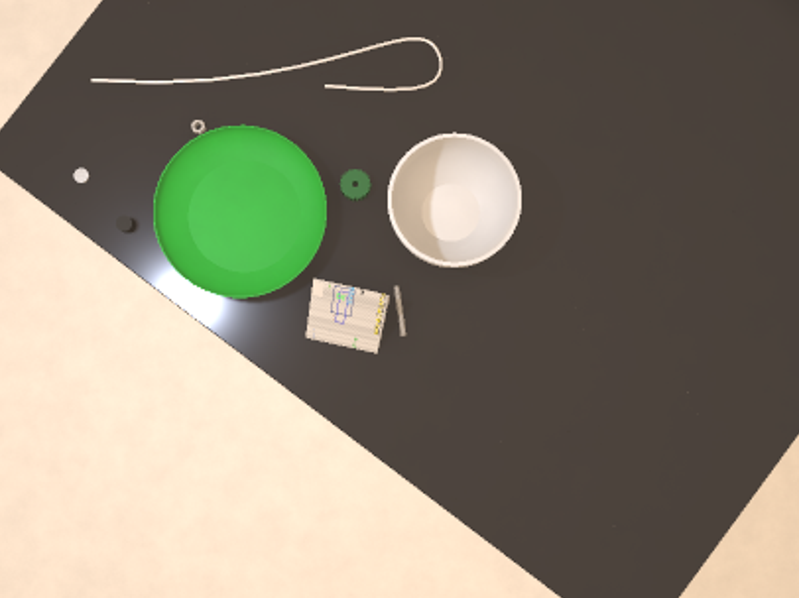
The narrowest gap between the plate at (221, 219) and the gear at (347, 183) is 25 mm.
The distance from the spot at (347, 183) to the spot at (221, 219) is 176 mm.
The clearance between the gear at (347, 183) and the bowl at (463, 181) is 42 mm.
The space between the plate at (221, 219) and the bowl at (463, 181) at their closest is 84 mm.
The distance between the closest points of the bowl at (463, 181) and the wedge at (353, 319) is 60 mm.
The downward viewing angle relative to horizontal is 84 degrees.
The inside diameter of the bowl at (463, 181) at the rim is 157 mm.
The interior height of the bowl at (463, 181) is 71 mm.
